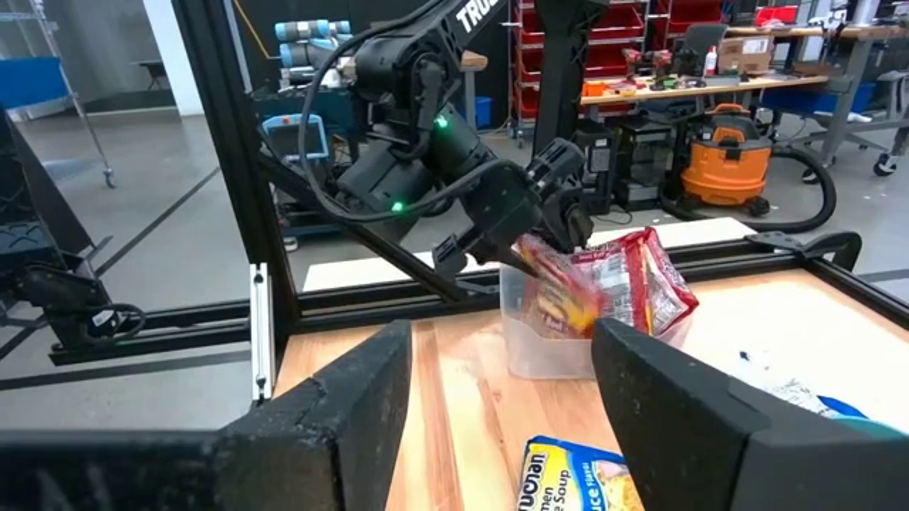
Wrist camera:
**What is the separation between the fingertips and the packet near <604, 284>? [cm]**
around 37.6 cm

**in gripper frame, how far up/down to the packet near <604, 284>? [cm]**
down 13.1 cm

